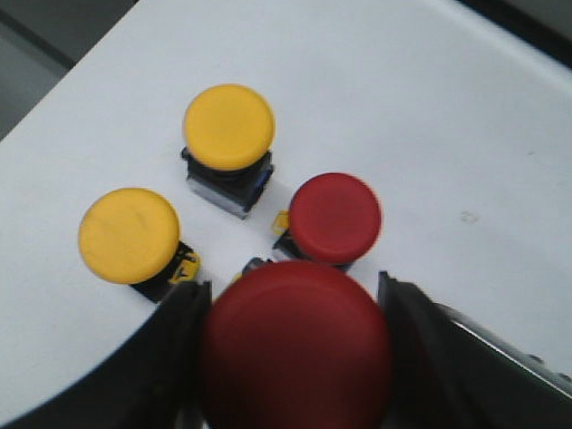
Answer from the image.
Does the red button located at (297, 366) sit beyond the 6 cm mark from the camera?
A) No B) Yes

B

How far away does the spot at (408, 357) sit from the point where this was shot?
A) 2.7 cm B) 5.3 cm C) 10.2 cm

C

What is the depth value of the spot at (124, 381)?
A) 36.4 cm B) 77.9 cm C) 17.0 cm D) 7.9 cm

D

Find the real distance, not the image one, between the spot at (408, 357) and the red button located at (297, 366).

2.1 cm.

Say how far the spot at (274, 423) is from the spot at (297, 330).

1.7 cm.

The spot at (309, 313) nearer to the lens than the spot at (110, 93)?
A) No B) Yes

B

